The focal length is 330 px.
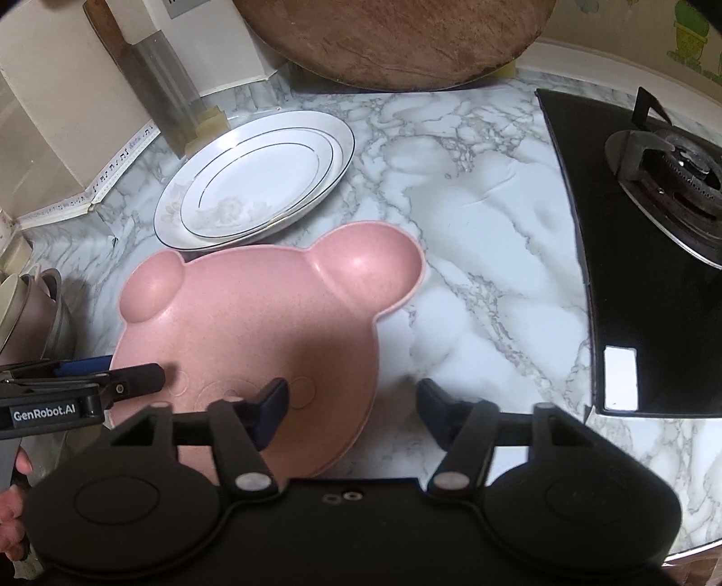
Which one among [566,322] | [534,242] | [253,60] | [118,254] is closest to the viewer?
[566,322]

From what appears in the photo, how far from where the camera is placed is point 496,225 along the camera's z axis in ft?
0.75

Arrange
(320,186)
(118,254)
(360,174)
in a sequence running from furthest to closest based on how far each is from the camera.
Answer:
(118,254) → (360,174) → (320,186)

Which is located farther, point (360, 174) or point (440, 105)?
point (440, 105)

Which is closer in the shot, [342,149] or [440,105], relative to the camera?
[342,149]

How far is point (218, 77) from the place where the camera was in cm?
38.4

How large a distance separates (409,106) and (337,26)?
0.14 m

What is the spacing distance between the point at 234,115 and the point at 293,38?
0.17 m

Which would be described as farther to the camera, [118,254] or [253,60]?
[253,60]

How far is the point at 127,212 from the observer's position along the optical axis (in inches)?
13.88

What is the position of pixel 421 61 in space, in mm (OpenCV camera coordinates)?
(82, -295, 323)

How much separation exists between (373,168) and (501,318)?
0.18 metres

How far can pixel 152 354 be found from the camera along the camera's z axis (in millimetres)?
215

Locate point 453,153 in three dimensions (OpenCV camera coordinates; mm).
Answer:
(94, -143, 284)

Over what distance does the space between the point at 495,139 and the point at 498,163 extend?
4.5 cm

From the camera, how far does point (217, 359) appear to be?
0.21 metres

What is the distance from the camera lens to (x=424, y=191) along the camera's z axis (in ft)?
0.86

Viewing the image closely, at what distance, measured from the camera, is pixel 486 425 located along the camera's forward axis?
7.9 centimetres

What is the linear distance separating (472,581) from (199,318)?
0.23 meters

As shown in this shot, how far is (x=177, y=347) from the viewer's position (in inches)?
8.70

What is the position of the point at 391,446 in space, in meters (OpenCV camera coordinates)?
(0.020, 0.075, 0.167)

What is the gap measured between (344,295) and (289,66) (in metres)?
0.42

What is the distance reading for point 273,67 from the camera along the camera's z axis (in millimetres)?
379
